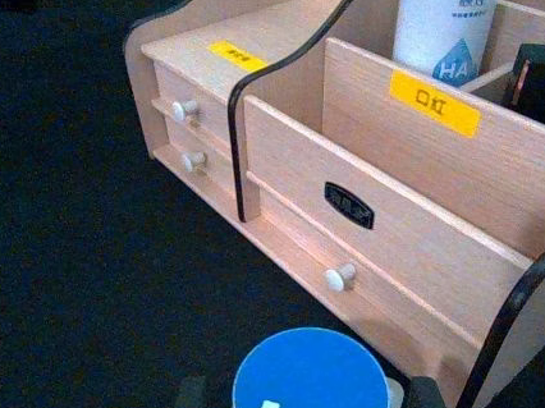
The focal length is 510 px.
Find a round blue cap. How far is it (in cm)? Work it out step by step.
Position in the image: (311, 404)
Opposite edges: (233, 398), (388, 398)
Apparent size = 388 - 233 = 155 px
Physical size ≈ 5.2 cm
Depth = focal length × physical size / apparent size = 510 × 5.2 / 155 = 17.1 cm
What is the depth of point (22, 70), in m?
0.487
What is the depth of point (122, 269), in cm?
29.4
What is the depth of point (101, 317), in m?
0.268
